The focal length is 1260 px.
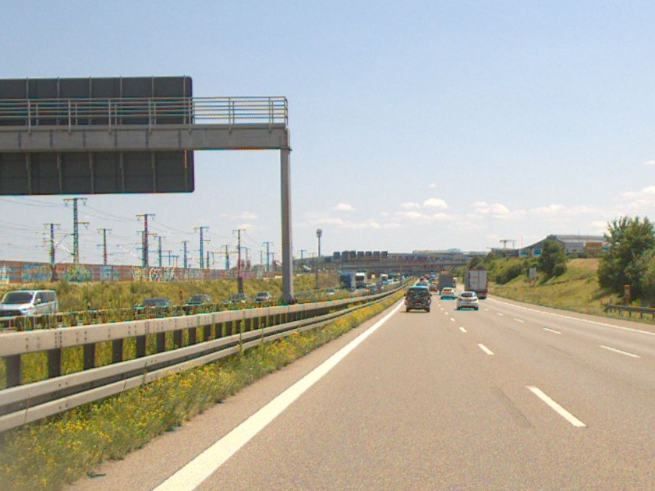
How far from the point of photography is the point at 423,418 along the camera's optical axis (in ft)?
51.7

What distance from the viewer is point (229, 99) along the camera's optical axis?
4806cm

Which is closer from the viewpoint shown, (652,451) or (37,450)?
(37,450)

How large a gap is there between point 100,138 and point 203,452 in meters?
37.3

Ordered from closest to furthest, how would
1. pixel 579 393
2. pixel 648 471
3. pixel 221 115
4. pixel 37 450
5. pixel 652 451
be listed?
pixel 37 450
pixel 648 471
pixel 652 451
pixel 579 393
pixel 221 115

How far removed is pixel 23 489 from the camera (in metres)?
8.75

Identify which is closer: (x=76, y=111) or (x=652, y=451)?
(x=652, y=451)

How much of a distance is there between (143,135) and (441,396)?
30989 mm

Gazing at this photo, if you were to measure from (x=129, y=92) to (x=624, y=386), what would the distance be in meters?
31.9

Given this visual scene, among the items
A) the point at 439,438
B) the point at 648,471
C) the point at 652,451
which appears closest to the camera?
the point at 648,471

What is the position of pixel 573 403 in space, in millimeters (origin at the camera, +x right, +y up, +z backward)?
(3590, -2196, -18139)

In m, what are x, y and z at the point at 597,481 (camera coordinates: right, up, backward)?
(2.28, -1.90, -10.44)

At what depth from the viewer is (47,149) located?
4867 cm

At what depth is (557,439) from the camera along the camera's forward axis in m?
13.4

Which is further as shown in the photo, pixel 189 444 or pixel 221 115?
pixel 221 115

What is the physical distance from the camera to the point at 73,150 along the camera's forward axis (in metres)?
48.6

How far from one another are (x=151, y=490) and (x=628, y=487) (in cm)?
382

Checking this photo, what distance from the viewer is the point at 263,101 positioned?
1893 inches

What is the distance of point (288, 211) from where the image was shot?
47.9m

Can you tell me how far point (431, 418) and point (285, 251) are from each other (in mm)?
32178

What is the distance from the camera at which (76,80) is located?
49836mm

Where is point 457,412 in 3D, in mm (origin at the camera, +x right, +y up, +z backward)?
(1722, -2119, -16640)

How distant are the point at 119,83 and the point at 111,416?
1505 inches
